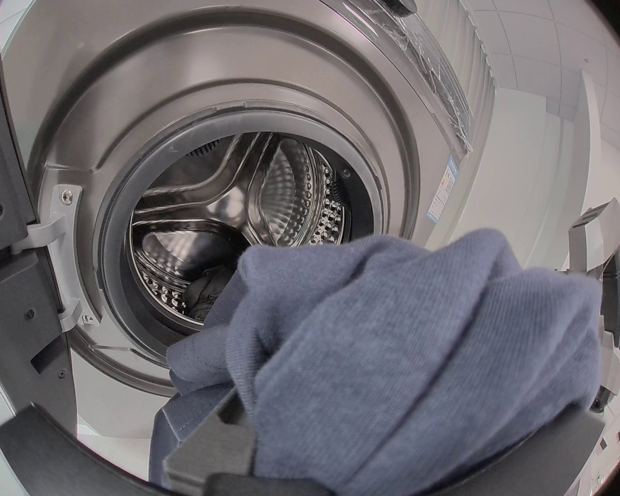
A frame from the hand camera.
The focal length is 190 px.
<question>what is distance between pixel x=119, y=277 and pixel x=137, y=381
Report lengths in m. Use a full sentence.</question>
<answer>From pixel x=119, y=277 to pixel x=137, y=381 it is 0.163 metres.</answer>
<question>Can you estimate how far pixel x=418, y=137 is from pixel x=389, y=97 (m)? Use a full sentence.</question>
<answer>Measured point to point, pixel x=389, y=97 and pixel x=418, y=137 are 0.067 metres apart.</answer>
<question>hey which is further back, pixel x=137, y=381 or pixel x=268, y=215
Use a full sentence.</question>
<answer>Of the two, pixel x=137, y=381 and pixel x=268, y=215, the farther is pixel x=268, y=215.</answer>
